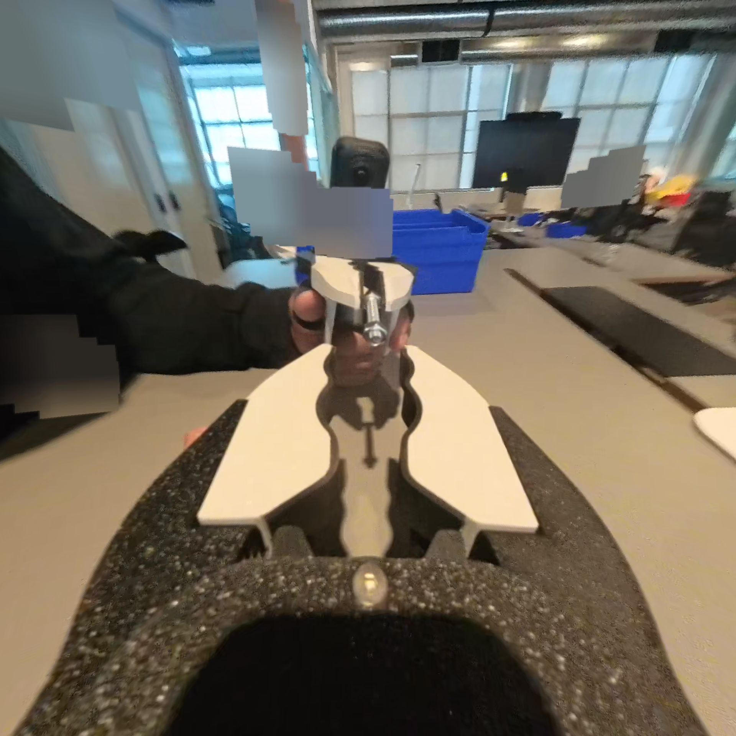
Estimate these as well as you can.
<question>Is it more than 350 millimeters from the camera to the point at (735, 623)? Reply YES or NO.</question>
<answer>NO</answer>
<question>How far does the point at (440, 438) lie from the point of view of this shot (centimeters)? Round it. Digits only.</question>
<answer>8</answer>
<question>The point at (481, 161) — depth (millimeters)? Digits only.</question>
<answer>4735</answer>
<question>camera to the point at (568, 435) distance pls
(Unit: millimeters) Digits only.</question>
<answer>240</answer>
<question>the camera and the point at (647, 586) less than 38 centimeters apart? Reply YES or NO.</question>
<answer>YES</answer>
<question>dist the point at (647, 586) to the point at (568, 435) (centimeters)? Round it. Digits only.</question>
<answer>10</answer>
